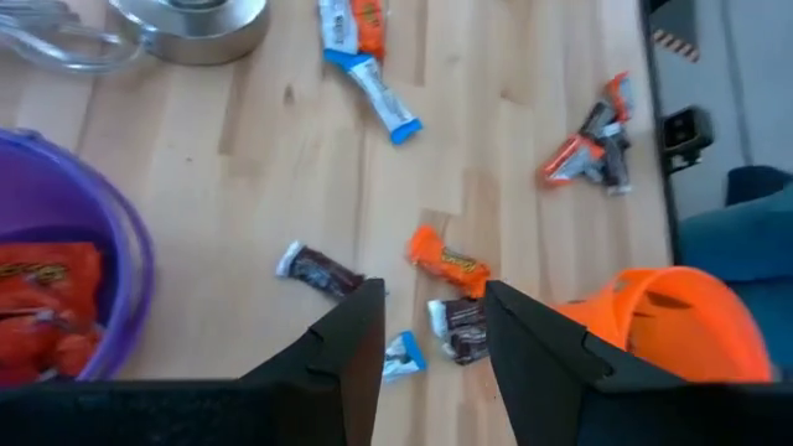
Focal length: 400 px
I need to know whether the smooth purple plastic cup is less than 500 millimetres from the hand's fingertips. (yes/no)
yes

